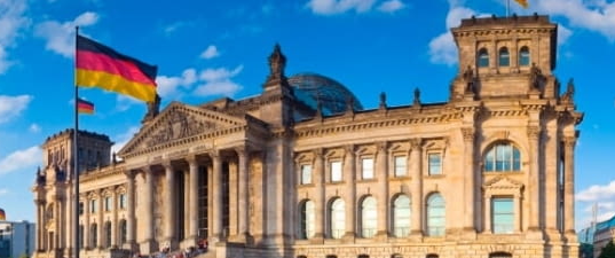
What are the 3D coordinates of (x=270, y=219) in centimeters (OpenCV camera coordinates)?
(-352, 869, 7293)

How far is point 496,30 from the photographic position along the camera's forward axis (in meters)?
66.2

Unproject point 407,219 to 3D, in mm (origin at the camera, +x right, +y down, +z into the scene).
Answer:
(8811, 8032, 68043)

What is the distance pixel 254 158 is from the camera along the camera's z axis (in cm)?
7415

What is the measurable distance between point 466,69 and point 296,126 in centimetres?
1705

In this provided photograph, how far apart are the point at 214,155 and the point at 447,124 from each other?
22.4 m

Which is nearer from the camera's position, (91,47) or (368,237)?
(91,47)

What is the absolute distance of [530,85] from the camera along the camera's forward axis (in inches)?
2478

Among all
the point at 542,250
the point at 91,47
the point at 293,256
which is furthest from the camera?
the point at 293,256

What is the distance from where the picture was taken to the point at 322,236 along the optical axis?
70.9 metres

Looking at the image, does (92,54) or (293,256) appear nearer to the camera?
(92,54)

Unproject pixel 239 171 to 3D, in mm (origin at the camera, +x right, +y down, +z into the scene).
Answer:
(-6436, 4036, 72235)

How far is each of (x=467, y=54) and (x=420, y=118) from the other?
266 inches

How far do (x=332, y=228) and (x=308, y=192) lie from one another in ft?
13.6

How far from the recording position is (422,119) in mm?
66804

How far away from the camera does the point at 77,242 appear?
3172 cm

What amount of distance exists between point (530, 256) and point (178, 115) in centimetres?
3692

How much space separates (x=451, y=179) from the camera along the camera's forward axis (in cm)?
6501

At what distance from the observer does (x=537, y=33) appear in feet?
215

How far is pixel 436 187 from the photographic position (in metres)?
66.4

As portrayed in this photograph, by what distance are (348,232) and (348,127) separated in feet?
31.3

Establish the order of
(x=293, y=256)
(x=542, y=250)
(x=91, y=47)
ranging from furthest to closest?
(x=293, y=256) > (x=542, y=250) > (x=91, y=47)
